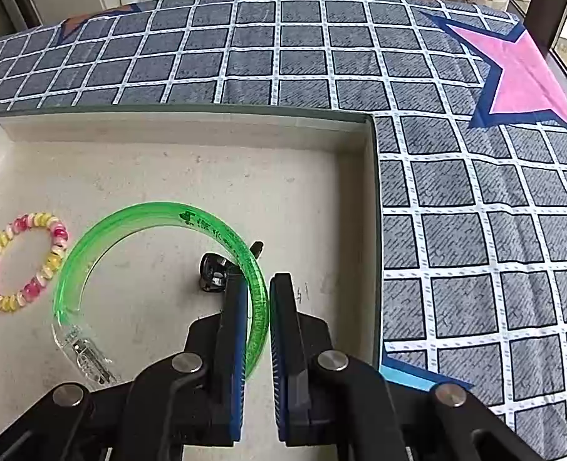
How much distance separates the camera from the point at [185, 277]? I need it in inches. About 7.8 inches
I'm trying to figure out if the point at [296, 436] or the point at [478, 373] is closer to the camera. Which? The point at [296, 436]
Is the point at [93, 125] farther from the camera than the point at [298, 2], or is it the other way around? The point at [298, 2]
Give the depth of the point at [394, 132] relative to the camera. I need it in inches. About 9.7 inches
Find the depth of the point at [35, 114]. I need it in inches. About 9.0 inches
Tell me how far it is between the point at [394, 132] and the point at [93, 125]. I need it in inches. About 8.1 inches
